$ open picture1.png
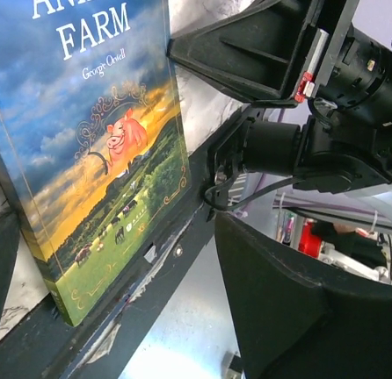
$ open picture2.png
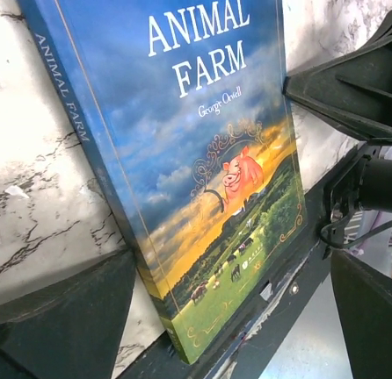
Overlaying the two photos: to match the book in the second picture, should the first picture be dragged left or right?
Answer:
Right.
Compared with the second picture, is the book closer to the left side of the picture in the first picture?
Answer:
Yes.
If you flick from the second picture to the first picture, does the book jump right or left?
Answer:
Left.
